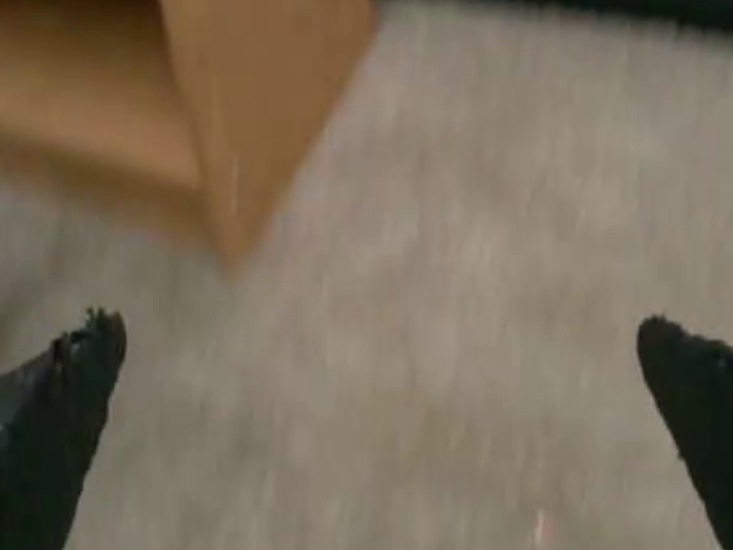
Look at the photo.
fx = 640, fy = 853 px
depth offset point (640,155) relative to point (135,453) = 151 mm
shallower of point (558,273) and point (348,63) = point (558,273)
which farther point (406,532) or point (85,74) = point (85,74)
point (672,107) distance to camera = 602 mm
measured distance point (640,155) to point (348,63) = 287 mm
straight-line distance point (672,107) to point (135,453) = 519 mm
point (406,532) ↔ point (558,273) distance = 204 mm
